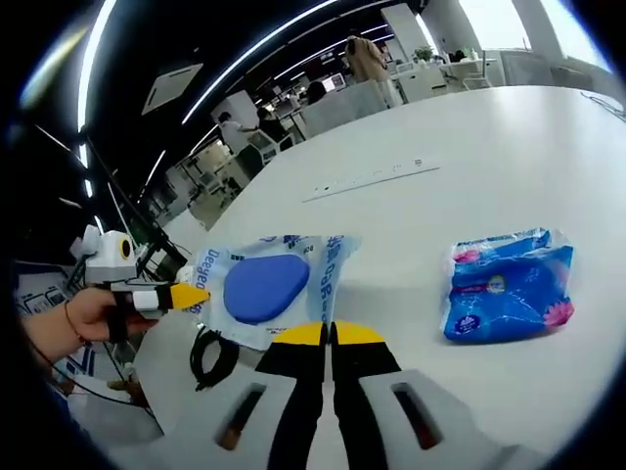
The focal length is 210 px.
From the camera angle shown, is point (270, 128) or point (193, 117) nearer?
point (270, 128)

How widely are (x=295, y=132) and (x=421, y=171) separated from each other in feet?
11.305

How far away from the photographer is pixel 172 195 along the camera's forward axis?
4.480 m

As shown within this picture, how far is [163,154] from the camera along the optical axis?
408.5 cm

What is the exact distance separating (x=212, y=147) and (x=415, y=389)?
19.954 feet

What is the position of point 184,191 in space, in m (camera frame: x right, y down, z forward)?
(-3.793, -1.017, 4.636)

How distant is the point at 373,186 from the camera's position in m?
0.362

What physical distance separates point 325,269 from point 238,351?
7.46 inches

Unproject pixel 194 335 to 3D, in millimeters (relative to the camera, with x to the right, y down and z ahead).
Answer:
(-243, 200, 293)

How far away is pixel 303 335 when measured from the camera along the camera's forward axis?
8.6 cm

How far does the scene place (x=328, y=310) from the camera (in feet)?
0.420

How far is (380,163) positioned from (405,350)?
14.56 inches

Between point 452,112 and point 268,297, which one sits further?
point 452,112

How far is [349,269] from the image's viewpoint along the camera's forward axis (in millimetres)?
250

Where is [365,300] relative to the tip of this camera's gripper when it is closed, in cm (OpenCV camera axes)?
(3.3, 2.0, 8.0)

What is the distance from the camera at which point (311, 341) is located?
0.081 m

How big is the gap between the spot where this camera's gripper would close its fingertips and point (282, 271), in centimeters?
8.1

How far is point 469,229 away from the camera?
19.5 centimetres

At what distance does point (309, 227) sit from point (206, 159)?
5721 mm

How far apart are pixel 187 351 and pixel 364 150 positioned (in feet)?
2.024

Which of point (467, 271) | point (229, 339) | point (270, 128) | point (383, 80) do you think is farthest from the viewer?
point (270, 128)

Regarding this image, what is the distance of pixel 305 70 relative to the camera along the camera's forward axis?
255.5cm

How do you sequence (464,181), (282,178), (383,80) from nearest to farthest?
1. (464,181)
2. (282,178)
3. (383,80)

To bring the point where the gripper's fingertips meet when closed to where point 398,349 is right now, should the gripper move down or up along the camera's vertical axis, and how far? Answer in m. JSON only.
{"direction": "down", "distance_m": 0.050}

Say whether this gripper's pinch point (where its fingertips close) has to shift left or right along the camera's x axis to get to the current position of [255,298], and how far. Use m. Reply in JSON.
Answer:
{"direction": "left", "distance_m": 0.075}

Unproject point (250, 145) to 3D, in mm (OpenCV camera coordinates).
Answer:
(-1204, -1381, 3078)

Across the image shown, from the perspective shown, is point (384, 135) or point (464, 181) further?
point (384, 135)
